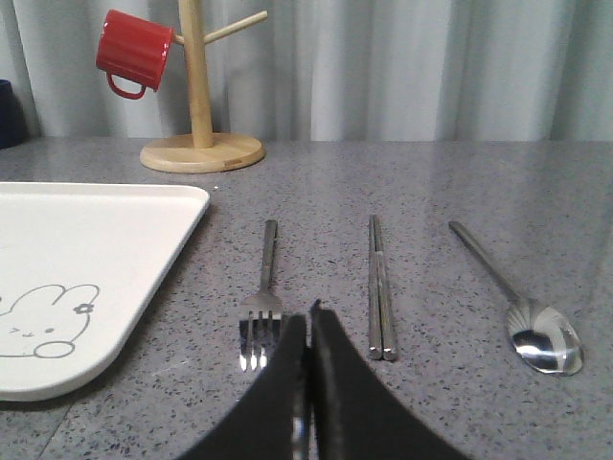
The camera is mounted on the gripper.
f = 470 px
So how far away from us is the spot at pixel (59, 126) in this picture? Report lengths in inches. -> 26.6 in.
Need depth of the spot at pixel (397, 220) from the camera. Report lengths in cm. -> 41.0 cm.
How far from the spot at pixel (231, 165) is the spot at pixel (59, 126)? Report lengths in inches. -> 12.0 in.
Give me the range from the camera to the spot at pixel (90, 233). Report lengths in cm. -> 38.2 cm.
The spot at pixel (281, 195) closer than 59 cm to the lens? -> Yes.
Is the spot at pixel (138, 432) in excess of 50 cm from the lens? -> No.
